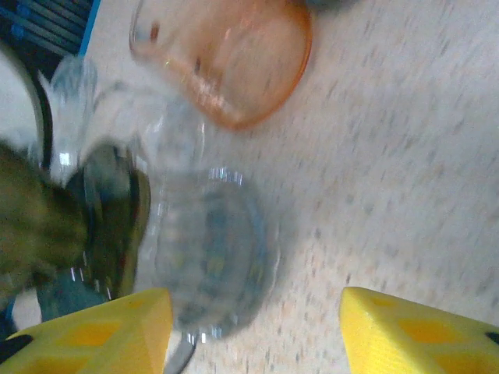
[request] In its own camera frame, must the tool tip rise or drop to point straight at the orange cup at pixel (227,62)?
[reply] up
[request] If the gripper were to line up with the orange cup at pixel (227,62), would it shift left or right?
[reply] left
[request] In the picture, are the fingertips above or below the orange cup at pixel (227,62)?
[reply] below
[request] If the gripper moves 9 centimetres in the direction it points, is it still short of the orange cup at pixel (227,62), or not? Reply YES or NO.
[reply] YES
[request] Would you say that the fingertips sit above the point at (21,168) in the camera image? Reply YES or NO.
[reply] NO
